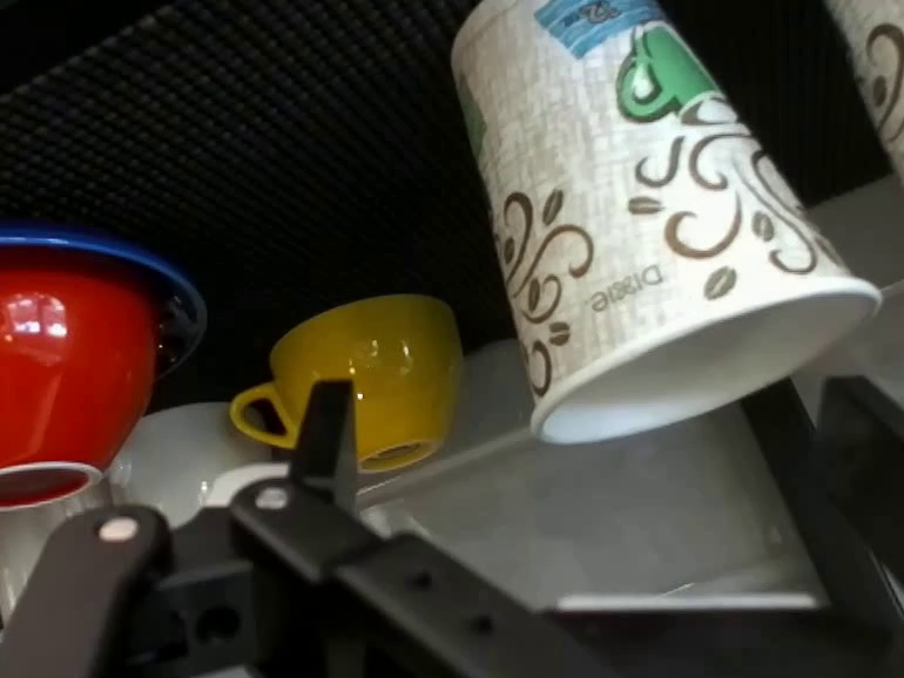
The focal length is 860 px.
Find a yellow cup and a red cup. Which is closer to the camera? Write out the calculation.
Yellow cup: at (377, 371), depth ≈ 38.1 cm
Red cup: at (1, 371), depth ≈ 24.7 cm
Compare the depths: 24.7 < 38.1
Closer to the camera: red cup
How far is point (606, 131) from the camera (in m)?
0.199
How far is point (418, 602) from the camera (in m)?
0.087
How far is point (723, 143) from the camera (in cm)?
19.7
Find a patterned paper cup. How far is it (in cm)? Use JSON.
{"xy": [634, 194], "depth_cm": 19.0}
